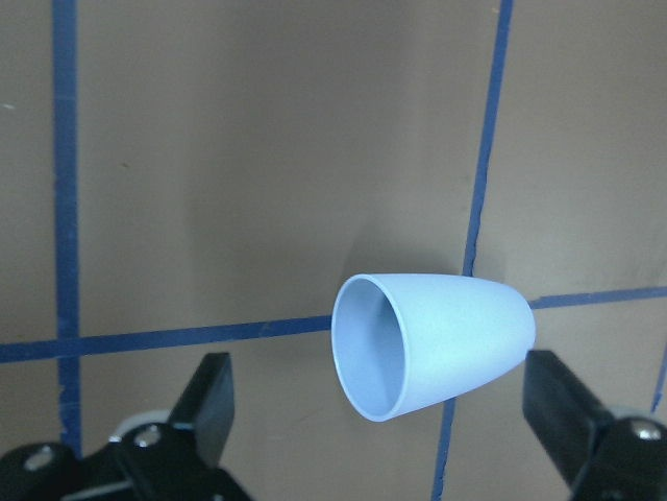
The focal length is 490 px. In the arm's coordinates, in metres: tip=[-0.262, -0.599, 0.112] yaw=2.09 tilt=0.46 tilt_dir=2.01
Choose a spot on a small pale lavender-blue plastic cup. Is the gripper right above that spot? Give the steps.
Small pale lavender-blue plastic cup: at (420, 339)
Spot straight below the gripper: (262, 268)
Gap right in the picture ≈ 0.054 m
Gap up in the picture ≈ -0.023 m
Picture right, in the arm's axes = (cos(yaw), sin(yaw)) = (cos(2.09), sin(2.09)) = (-0.496, 0.868)
Picture up, in the arm's axes = (-sin(yaw), cos(yaw)) = (-0.868, -0.496)
Move = gap right × picture right + gap up × picture up = 0.054 × (-0.496, 0.868) + (-0.023) × (-0.868, -0.496) = (-0.007, 0.058) m
Target = tip + move = (-0.262, -0.599) + (-0.007, 0.058) = (-0.269, -0.541) m
Length of the move = √((-0.007)² + 0.058²) = 0.058 m
Lined up (within 0.02 m)? 0.058 ≥ 0.02, so no
